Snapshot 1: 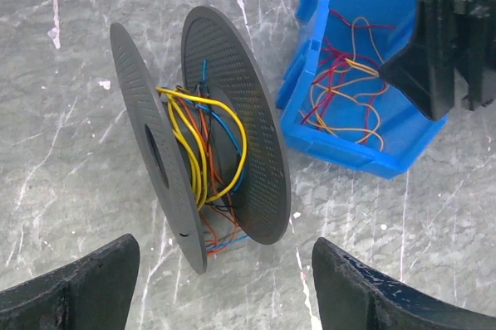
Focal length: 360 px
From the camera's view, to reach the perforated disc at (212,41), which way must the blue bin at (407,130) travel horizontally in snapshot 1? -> left
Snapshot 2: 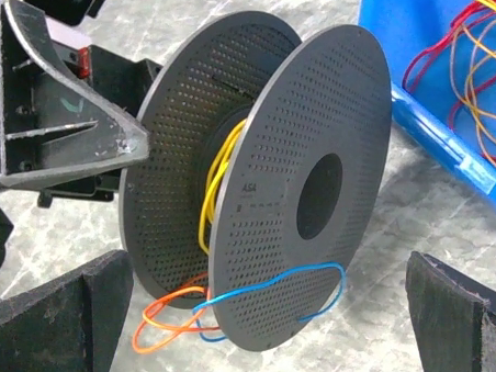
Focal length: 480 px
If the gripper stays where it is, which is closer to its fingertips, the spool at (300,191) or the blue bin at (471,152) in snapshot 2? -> the spool
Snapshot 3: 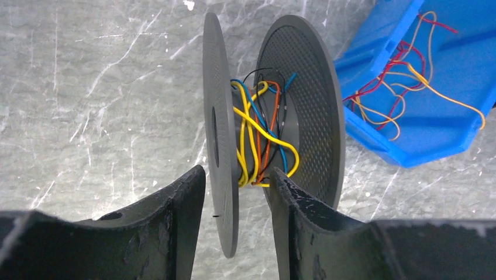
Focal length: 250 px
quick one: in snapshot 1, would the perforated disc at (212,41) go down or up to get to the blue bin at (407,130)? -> down
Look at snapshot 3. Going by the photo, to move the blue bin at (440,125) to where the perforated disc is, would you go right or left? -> left
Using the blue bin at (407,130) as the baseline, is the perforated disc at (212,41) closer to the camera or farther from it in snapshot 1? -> closer
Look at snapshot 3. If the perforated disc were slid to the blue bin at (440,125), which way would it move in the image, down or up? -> down
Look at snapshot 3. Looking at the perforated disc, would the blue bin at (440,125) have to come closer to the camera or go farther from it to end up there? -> closer
